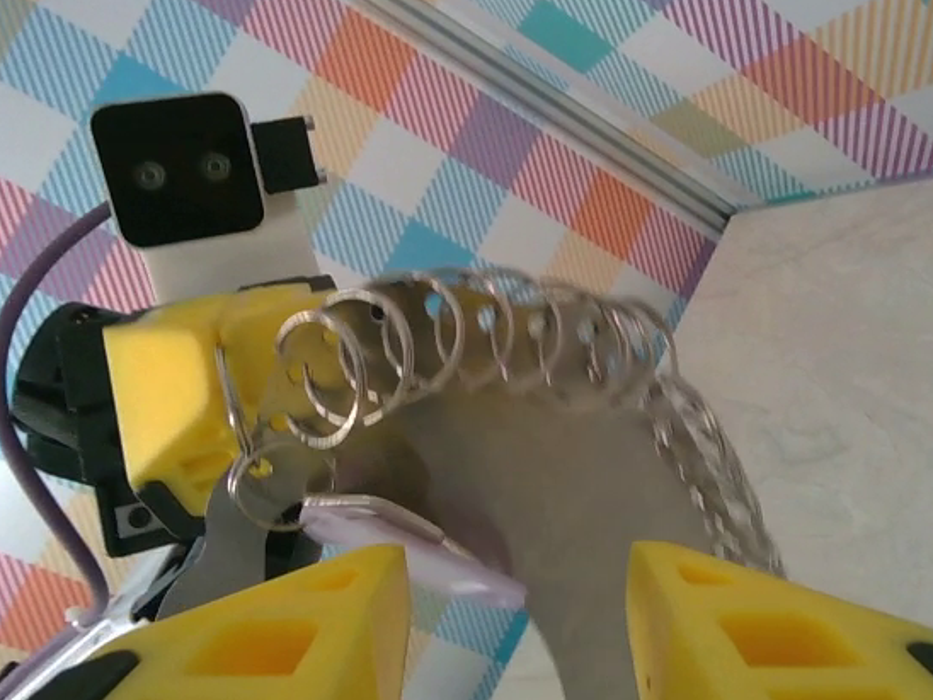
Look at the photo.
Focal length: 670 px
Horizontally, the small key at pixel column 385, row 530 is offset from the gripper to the left.
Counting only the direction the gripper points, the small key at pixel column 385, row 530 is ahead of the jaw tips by 2 centimeters.
